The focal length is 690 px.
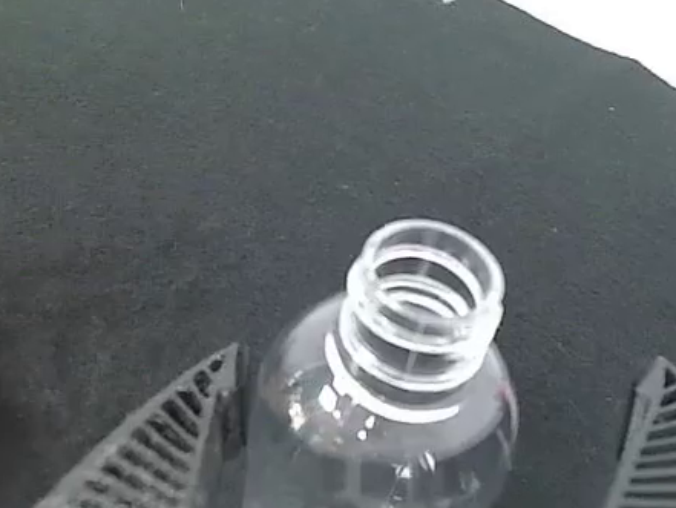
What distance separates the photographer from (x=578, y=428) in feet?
0.68

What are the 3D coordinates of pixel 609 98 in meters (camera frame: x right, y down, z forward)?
(0.124, -0.070, 0.324)

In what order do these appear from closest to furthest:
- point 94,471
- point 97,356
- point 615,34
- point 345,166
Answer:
point 94,471
point 97,356
point 345,166
point 615,34

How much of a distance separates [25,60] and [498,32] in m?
0.22

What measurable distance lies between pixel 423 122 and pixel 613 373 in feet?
0.43

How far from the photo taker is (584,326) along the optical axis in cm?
23.1

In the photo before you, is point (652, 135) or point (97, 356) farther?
point (652, 135)

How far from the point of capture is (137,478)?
0.317 feet

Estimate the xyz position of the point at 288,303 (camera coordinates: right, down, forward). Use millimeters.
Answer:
(-16, 16, 224)

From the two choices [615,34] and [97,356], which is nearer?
[97,356]

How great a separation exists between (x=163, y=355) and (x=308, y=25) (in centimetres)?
20.0

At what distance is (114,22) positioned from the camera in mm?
329

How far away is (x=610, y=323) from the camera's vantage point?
0.23 meters

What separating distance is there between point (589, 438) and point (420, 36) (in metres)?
0.22

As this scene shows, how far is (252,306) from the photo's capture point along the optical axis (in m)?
0.22

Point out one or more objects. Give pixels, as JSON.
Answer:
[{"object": "capless clear bottle", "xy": [373, 416]}]

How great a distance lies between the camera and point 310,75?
1.024 feet

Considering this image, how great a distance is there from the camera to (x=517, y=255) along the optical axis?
0.25m
